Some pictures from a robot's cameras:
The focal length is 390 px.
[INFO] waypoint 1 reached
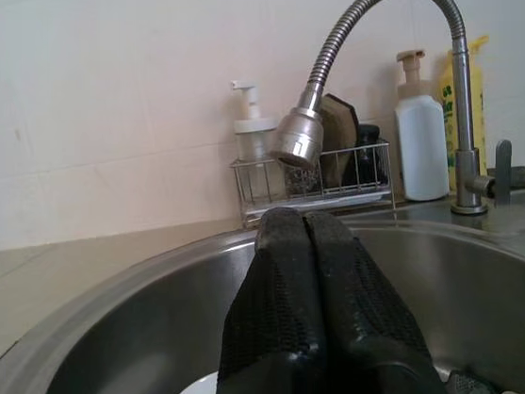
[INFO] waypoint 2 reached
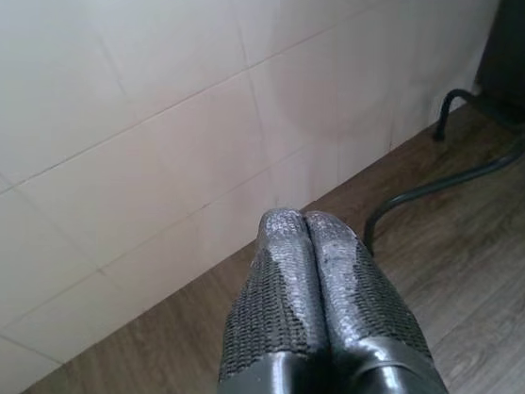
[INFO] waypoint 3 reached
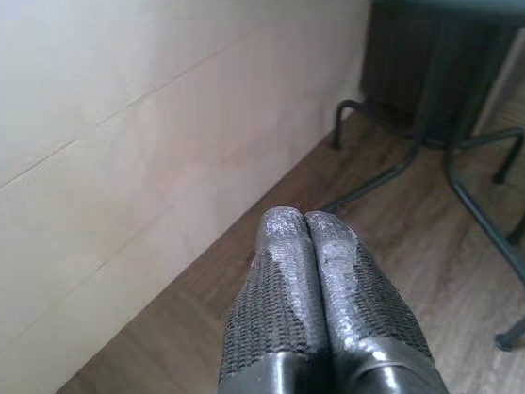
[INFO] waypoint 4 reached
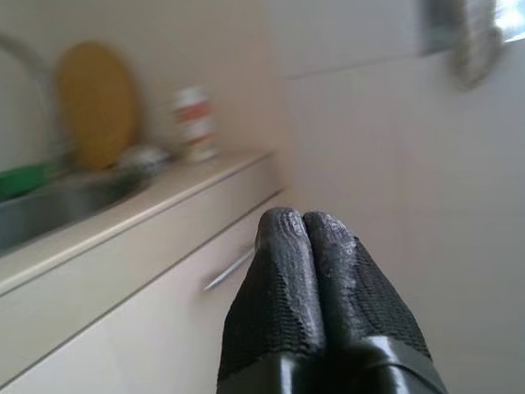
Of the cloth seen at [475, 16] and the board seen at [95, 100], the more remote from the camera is the board.
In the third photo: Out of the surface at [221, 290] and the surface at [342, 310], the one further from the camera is the surface at [221, 290].
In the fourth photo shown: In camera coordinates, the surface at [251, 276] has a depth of 7 cm.
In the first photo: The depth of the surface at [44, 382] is 26 cm.
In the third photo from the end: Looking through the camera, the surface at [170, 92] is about 58 cm away.
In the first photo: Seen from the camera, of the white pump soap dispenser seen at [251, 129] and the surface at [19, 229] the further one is the surface at [19, 229].
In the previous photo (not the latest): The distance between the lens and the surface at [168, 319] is 83 cm.
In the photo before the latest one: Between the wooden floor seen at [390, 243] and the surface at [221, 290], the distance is 40 cm.
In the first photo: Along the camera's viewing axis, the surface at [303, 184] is 49 cm out.
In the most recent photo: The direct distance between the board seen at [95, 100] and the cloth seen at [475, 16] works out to 77 cm.
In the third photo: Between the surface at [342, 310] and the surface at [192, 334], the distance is 80 cm.
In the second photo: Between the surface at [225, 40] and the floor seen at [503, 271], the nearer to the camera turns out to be the surface at [225, 40].
